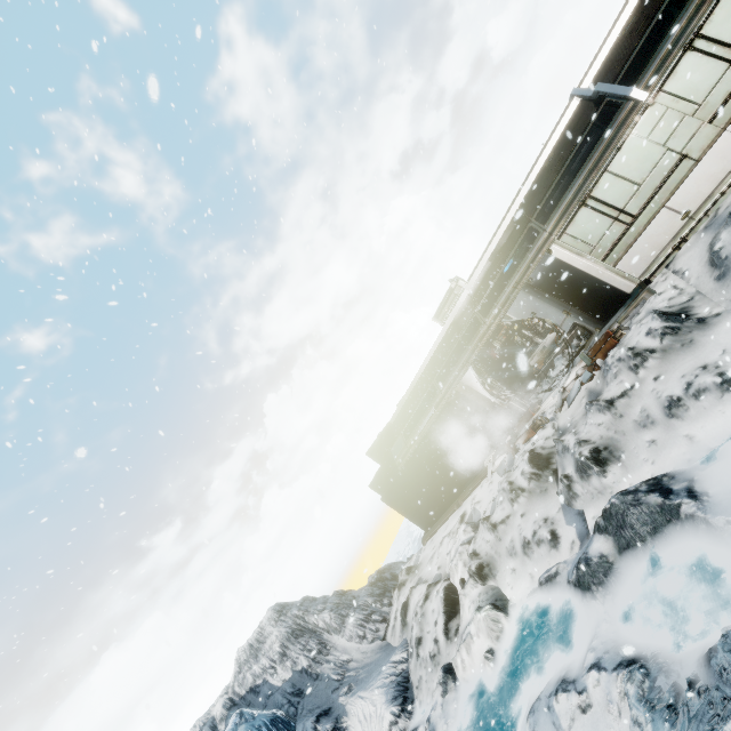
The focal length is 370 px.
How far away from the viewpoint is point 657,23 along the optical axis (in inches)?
506

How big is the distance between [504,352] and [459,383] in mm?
10287

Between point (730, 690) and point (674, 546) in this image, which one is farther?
point (674, 546)

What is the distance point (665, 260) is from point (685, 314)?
9.35 feet

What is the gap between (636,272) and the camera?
10.5 m

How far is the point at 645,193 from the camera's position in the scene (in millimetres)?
9750

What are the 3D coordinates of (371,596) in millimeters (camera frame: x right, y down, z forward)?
(303, 11143, 17609)

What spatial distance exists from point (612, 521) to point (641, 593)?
3.98 ft

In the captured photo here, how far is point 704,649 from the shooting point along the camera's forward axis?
4.75 meters

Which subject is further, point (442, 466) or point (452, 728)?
point (442, 466)

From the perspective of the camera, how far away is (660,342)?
816 centimetres

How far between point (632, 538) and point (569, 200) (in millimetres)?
9237

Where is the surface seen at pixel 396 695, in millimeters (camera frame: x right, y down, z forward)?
(999, 10481, 11625)

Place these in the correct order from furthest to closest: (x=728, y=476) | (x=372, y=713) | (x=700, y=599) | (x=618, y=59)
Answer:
(x=372, y=713) → (x=618, y=59) → (x=728, y=476) → (x=700, y=599)

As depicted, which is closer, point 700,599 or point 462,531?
point 700,599

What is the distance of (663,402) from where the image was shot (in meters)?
7.50

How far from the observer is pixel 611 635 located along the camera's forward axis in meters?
6.14

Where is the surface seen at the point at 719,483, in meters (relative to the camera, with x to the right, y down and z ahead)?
(5.72, 1.91, 5.92)

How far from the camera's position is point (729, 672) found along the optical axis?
4.02 metres

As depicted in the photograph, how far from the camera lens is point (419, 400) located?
18.0 meters

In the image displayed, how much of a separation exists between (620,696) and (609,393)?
19.3 ft

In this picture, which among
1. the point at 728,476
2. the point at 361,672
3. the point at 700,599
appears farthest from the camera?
the point at 361,672

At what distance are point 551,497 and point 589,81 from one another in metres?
12.8
